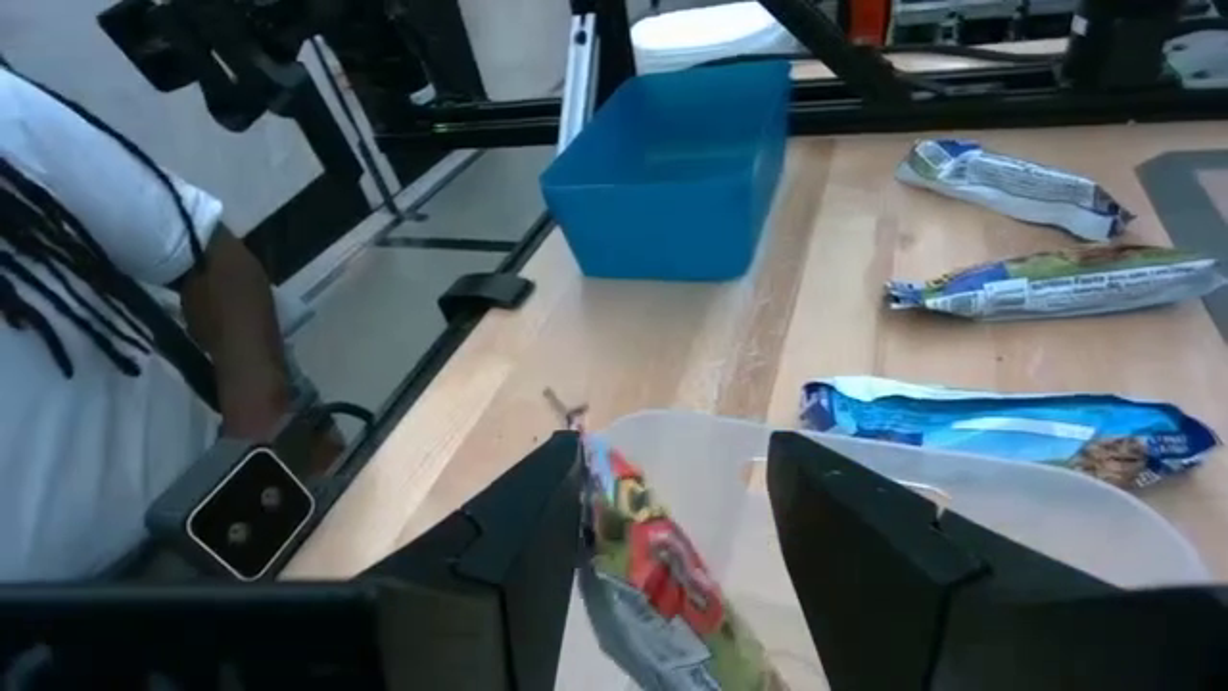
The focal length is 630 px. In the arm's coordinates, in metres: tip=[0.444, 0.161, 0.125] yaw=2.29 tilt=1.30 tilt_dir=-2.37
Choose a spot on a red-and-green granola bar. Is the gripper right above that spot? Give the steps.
Red-and-green granola bar: pixel (643, 546)
Spot straight below the gripper: below the picture
Gap right in the picture ≈ -0.007 m
Gap up in the picture ≈ -0.018 m (as if seen from straight overhead; perspective puts the point's pixel above the landing spot)
Picture right, in the arm's axes = (cos(yaw), sin(yaw)) = (cos(2.29), sin(2.29)) = (-0.659, 0.752)
Picture up, in the arm's axes = (-sin(yaw), cos(yaw)) = (-0.752, -0.659)
Move = gap right · picture right + gap up · picture up = -0.007 · (-0.659, 0.752) + (-0.018) · (-0.752, -0.659) = (0.018, 0.007) m
New position = tip + move = (0.444, 0.161) + (0.018, 0.007) = (0.462, 0.168) m
Distance to move = √(0.018² + 0.007²) = 0.019 m
Lined up (within 0.02 m)? 0.019 < 0.02, so yes
